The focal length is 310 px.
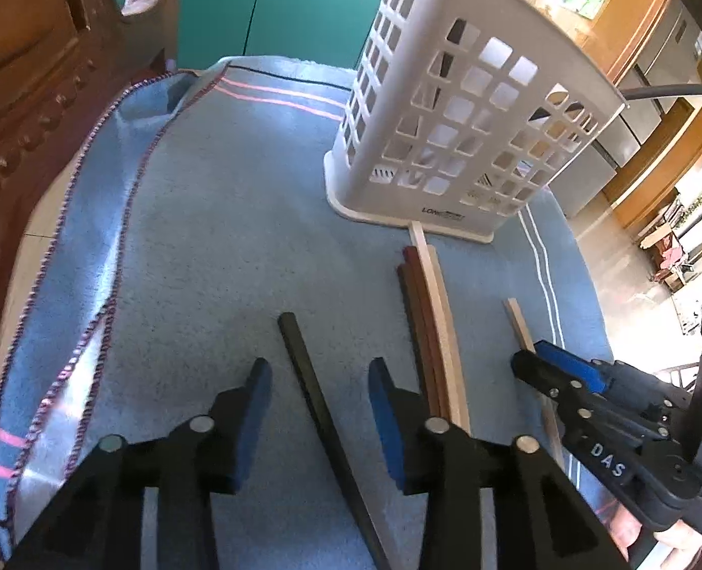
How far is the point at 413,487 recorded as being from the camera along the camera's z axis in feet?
0.205

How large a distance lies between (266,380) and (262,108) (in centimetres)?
18.5

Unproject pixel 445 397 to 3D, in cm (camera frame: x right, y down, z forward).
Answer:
(4.8, 5.5, 14.2)

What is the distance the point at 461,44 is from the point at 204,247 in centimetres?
14.3

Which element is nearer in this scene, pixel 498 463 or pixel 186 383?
pixel 498 463

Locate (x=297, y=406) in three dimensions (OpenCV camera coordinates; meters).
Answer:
(-0.021, 0.049, 0.117)

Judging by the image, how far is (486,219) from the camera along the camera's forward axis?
19.9cm

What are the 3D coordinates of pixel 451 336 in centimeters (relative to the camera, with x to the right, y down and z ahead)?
(5.5, 2.8, 16.0)

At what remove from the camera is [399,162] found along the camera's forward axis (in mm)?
151

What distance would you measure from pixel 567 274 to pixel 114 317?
322 mm

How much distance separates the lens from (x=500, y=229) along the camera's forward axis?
0.761 ft

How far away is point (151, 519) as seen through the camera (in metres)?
0.075

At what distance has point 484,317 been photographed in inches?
7.07

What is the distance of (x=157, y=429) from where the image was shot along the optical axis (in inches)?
3.35

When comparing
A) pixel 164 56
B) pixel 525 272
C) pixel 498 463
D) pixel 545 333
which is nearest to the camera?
pixel 498 463

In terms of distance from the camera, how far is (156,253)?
0.114 m

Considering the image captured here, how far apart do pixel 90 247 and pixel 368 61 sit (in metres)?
0.168

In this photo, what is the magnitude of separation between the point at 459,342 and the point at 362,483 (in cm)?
9.1

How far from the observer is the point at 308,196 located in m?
0.173

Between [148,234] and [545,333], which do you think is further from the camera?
[545,333]

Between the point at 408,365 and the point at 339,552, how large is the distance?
3.66 inches

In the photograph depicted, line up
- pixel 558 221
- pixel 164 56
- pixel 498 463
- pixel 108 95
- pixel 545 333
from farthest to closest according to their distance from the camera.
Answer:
pixel 558 221
pixel 545 333
pixel 164 56
pixel 108 95
pixel 498 463

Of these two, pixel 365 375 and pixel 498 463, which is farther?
pixel 365 375
